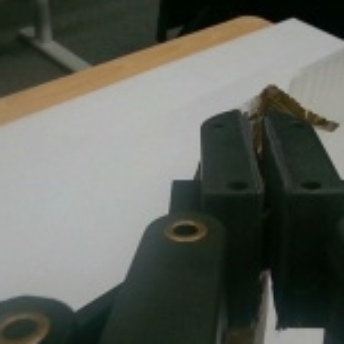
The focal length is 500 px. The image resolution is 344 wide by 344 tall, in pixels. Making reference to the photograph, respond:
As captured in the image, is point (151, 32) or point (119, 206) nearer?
point (119, 206)

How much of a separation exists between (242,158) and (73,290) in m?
0.24

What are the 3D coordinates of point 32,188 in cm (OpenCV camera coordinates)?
(-10.4, 1.2, 38.6)

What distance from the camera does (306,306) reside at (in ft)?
0.28

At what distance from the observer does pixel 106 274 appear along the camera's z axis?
324 millimetres

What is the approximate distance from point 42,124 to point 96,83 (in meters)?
0.11

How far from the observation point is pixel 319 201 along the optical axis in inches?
3.17

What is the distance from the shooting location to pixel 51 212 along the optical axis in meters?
0.36

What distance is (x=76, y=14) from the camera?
92.72 inches

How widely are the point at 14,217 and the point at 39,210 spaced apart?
1.7 centimetres

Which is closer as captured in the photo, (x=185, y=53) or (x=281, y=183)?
(x=281, y=183)

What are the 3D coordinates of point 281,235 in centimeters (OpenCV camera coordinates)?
(1.9, 1.1, 8.4)

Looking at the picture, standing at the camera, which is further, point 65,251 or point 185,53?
point 185,53

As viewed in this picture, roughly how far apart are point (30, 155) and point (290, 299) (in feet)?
1.17

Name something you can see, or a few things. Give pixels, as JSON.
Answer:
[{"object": "pouch", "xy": [292, 108]}]

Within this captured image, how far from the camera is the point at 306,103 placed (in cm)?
38.3

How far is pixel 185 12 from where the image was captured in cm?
171.8

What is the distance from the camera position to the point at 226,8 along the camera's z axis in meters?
1.64
